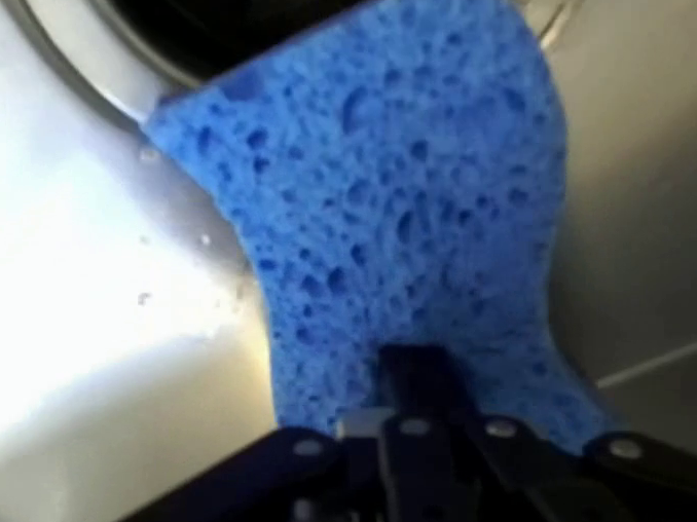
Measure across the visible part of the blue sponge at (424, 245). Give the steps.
Real span ≈ 6.4 cm
Edge pixels: (268, 318), (564, 181)
Span in pixels = sqrt((564 - 268)^2 + (318 - 181)^2) = 326 px
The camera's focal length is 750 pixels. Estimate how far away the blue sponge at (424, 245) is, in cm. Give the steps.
Depth = focal length * real span / span in pixels = 750 * 6.4 / 326 = 14.7 cm
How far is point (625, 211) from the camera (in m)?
0.172
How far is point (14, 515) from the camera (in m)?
0.210
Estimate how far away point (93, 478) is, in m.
0.205
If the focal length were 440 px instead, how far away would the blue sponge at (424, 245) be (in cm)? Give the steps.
Depth = focal length * real span / span in pixels = 440 * 6.4 / 326 = 8.6 cm
